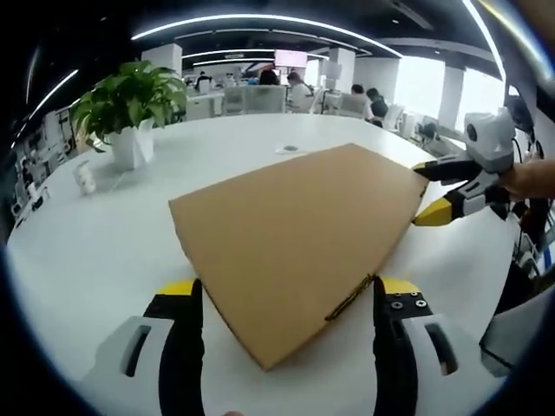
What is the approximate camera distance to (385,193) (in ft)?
0.56

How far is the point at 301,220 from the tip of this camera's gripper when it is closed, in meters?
0.04

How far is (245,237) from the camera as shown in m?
0.12

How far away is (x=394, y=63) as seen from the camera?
3618mm

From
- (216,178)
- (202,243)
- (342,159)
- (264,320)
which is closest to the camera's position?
(264,320)

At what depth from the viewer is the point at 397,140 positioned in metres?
0.73

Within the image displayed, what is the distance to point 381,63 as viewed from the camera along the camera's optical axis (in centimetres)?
401.8

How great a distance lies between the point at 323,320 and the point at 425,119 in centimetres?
504.1

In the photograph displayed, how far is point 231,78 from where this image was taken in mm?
5088

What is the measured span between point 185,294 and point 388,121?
11.510 ft

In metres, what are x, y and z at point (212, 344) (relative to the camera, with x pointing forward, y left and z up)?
(0.123, 0.067, -0.133)

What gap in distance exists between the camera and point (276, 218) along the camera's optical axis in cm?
13.4

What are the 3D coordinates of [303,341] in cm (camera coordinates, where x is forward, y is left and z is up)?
(6.8, -0.9, -6.5)

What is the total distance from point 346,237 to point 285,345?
0.08 meters

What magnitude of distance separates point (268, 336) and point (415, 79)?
5.77 meters

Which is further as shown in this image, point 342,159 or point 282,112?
point 282,112

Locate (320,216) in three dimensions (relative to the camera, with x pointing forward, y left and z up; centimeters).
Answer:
(14.0, -2.7, -1.1)

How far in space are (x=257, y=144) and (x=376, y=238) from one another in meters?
0.47

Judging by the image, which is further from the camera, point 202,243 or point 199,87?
point 199,87

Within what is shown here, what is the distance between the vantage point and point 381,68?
410.7 cm

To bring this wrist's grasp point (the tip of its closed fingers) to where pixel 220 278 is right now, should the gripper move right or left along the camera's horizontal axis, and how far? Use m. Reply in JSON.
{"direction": "left", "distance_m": 0.034}

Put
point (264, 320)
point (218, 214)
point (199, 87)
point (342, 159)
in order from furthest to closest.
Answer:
point (199, 87) → point (342, 159) → point (218, 214) → point (264, 320)

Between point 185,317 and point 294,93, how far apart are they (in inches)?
106.98

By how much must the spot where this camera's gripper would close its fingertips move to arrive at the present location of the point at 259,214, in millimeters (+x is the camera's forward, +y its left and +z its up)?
(13, 17, 41)

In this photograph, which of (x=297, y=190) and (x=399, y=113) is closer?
(x=297, y=190)

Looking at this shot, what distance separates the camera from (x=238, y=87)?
8.188 feet

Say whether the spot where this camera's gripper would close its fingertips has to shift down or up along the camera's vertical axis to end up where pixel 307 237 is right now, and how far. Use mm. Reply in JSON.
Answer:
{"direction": "up", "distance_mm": 26}
